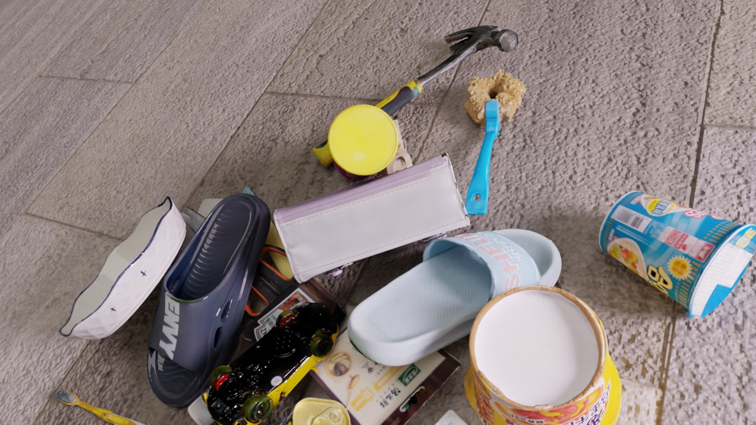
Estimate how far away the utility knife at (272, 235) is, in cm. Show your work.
Edges: (249, 187), (289, 279)
Physical span across the view ≈ 13.5 cm
Span in the image = √((289 - 249)² + (279 - 187)²) = 100 px
Focal length ≈ 540 px
Depth = focal length · physical span / span in the image = 540 · 13.5 / 100 = 72.9 cm
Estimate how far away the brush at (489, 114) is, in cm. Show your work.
Edges: (510, 74), (466, 211)
Physical span across the view ≈ 18.4 cm
Span in the image = √((510 - 466)² + (211 - 74)²) = 144 px
Depth = focal length · physical span / span in the image = 540 · 18.4 / 144 = 69.0 cm
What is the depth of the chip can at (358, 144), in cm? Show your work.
Edges: (363, 104), (363, 176)
Physical span across the view ≈ 8.6 cm
Span in the image = 176 - 104 = 72 px
Depth = focal length · physical span / span in the image = 540 · 8.6 / 72 = 64.5 cm
